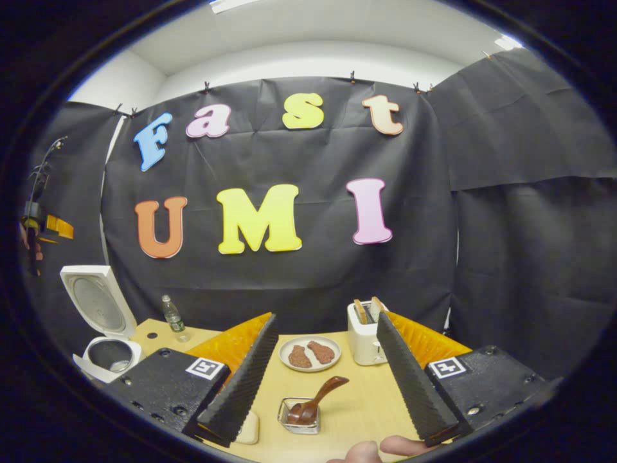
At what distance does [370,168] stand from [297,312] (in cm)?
79.7

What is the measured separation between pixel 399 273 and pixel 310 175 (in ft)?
2.10

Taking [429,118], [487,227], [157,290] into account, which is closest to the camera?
[487,227]

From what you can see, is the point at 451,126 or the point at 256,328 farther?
the point at 451,126

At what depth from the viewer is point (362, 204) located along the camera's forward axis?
0.86 metres

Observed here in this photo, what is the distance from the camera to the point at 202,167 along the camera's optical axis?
0.85m

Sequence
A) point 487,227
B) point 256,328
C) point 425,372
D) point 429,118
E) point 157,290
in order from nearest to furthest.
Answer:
point 425,372, point 256,328, point 487,227, point 157,290, point 429,118

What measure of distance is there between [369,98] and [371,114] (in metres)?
0.15

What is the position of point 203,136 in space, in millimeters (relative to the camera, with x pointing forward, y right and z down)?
(846, -544, -543)

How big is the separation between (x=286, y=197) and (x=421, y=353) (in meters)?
0.85

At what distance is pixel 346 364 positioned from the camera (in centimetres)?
49.4

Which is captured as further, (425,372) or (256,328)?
(256,328)

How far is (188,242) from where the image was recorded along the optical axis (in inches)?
32.53

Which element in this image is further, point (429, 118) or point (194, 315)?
point (429, 118)

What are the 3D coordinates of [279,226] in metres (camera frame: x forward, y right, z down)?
(0.862, -0.120, -0.023)

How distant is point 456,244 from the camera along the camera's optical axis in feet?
2.77

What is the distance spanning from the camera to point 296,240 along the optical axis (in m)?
0.85

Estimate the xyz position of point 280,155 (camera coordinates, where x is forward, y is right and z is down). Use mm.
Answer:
(890, -133, -393)

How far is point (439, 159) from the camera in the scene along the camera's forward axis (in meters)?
0.88

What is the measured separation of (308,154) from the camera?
35.38 inches

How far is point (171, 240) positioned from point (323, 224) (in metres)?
0.71

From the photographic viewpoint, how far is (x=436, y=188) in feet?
2.85

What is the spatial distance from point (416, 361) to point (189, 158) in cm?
109.0
